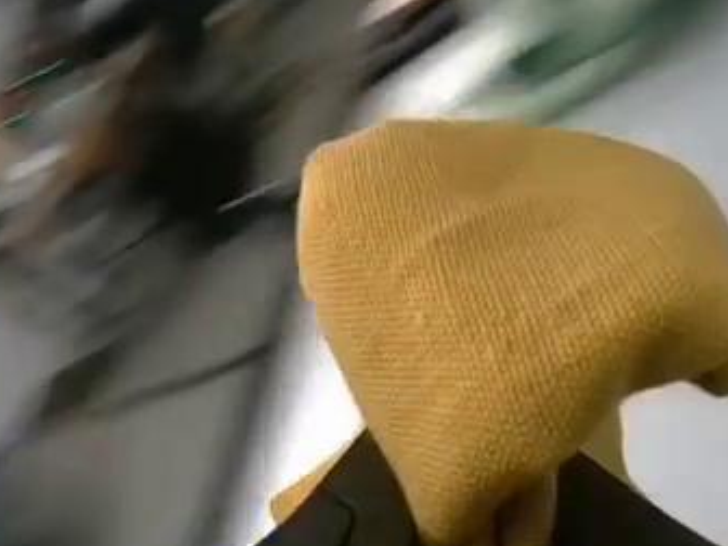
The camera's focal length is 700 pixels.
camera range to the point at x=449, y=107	50.4 centimetres
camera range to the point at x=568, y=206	8.3 centimetres
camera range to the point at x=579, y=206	8.3 centimetres
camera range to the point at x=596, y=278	7.4 centimetres
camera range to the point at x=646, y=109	34.6 centimetres
